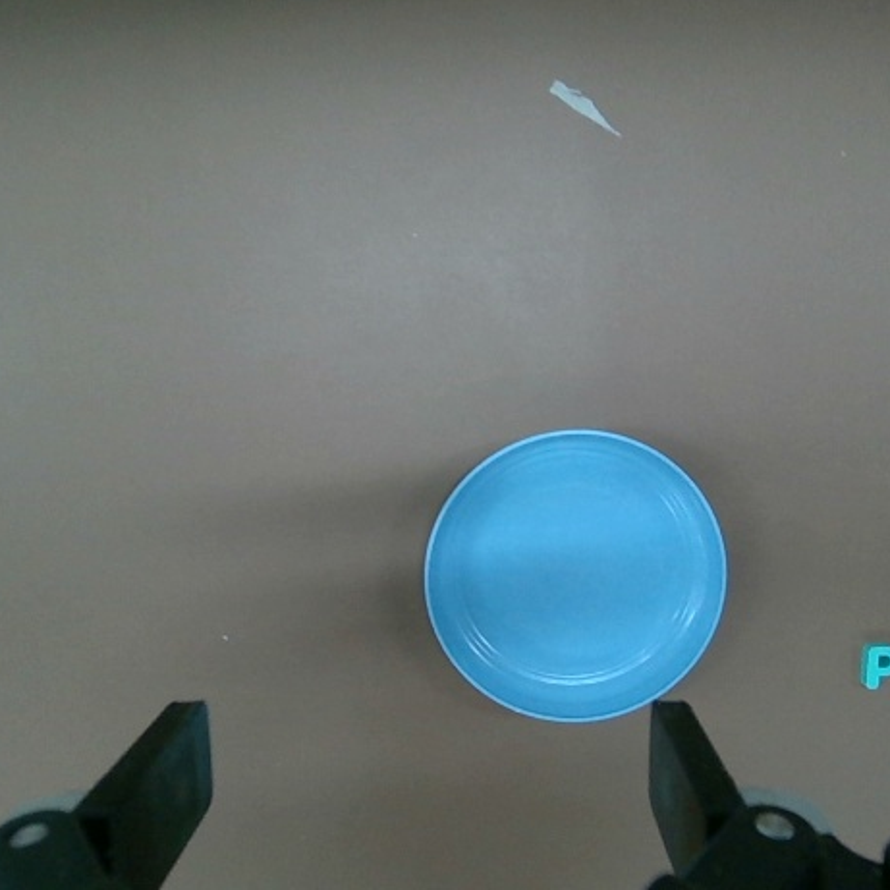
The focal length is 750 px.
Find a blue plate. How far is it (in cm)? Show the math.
Location: (574, 556)
Edge pixels: (425, 576), (724, 576)
Size in the image = 724 - 425 = 299 px
Physical size ≈ 19.6 cm
Depth = focal length * physical size / size in the image = 750 * 19.6 / 299 = 49.2 cm
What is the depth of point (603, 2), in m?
0.473
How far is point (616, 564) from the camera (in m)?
0.505
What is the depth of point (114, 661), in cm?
51.5
